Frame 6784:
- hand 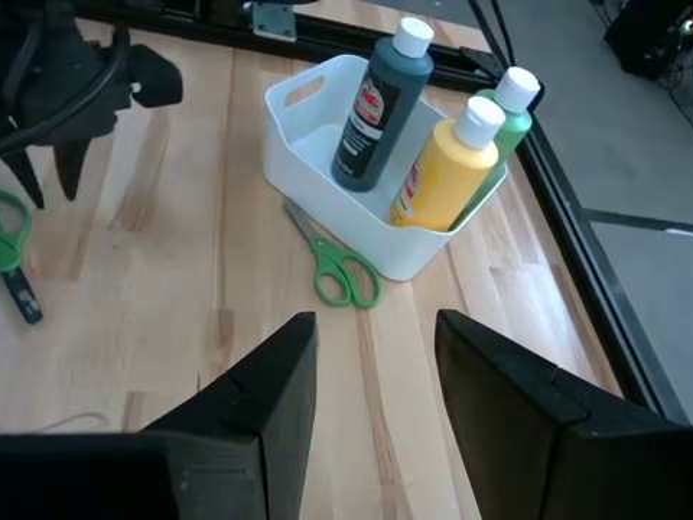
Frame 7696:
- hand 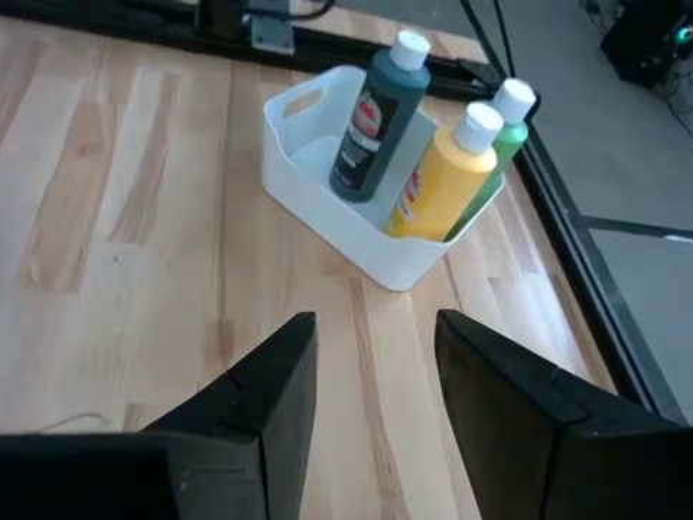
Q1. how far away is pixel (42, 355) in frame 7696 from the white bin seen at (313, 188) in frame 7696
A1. 22.8 cm.

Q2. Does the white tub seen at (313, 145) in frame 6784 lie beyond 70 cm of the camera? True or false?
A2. False.

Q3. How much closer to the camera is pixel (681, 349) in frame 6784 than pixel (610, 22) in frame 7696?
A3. 169.8 cm.

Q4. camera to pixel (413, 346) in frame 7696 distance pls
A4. 39.1 cm.

